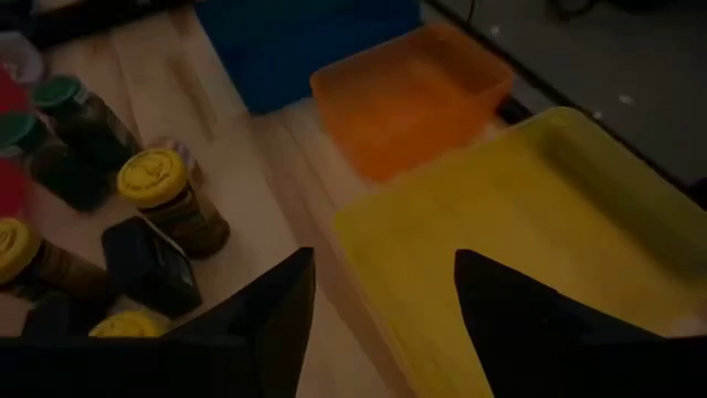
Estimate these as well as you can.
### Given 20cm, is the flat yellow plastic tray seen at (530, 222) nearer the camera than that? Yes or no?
no

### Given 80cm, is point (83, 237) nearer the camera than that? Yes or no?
yes

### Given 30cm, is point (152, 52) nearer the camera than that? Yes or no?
no

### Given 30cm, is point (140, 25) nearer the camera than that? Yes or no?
no

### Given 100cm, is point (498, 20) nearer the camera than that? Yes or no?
no

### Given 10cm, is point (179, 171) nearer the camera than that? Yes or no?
no

